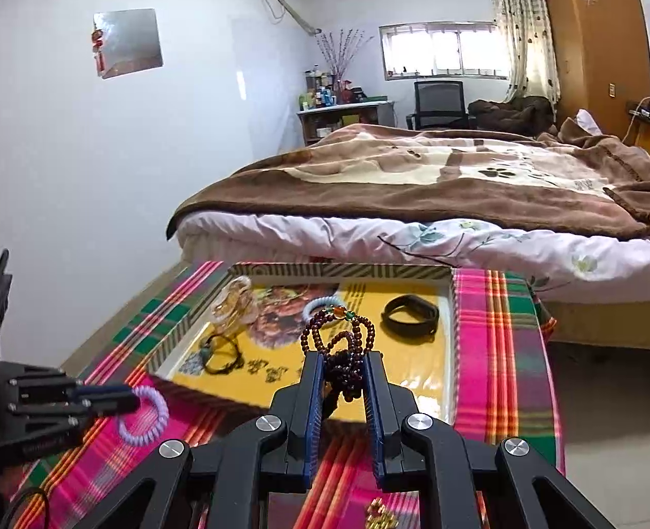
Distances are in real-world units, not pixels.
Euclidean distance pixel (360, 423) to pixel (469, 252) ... 48 cm
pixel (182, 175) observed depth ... 161 cm
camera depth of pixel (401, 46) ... 231 cm
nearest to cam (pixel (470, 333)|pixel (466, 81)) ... Pixel (470, 333)
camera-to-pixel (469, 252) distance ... 59 cm
